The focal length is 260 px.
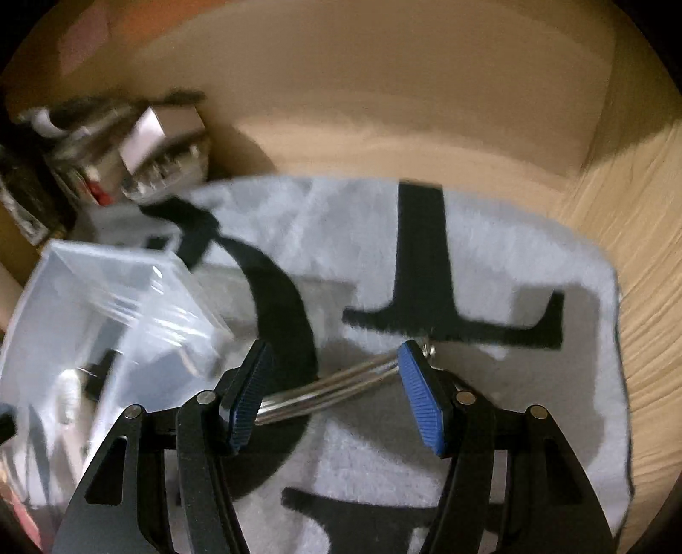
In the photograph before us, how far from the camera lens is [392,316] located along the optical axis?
0.16m

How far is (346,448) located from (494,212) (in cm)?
21.4

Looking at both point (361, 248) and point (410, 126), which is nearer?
point (361, 248)

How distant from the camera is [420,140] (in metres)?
0.22

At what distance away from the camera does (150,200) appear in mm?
204

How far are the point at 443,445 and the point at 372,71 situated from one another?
262mm

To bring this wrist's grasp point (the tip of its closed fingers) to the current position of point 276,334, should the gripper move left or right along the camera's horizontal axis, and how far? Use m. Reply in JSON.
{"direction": "left", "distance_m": 0.036}

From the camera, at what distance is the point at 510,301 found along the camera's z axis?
0.524ft

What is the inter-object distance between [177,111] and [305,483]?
1.068ft

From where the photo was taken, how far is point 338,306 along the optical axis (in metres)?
0.17

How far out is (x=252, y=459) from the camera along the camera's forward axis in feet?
0.37

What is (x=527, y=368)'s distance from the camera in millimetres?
131

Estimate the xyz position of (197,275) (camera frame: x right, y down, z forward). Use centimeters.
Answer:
(-10.4, -0.6, 18.2)

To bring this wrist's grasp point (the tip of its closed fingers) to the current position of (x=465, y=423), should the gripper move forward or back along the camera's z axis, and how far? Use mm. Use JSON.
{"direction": "back", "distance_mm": 67}

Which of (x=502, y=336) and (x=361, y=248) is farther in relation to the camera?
(x=361, y=248)

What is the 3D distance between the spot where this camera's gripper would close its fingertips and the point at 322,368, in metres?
0.02

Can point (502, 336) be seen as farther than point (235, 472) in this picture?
Yes

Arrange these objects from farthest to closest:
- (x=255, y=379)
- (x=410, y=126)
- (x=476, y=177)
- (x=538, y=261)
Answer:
(x=476, y=177) → (x=410, y=126) → (x=538, y=261) → (x=255, y=379)

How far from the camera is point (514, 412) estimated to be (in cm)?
6.7

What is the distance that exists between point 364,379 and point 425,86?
24.0 cm

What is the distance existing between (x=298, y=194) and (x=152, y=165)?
158 millimetres

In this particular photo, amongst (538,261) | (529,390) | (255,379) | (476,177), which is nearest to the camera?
(255,379)

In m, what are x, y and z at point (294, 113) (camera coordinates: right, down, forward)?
(-0.039, -0.170, 0.222)

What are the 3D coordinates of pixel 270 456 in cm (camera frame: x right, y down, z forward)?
(-3.3, 9.2, 11.5)

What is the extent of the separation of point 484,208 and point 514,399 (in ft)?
0.52

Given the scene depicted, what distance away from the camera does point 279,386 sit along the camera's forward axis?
0.451 ft

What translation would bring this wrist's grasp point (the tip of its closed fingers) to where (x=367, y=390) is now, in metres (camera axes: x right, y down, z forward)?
(0.017, 0.022, 0.004)
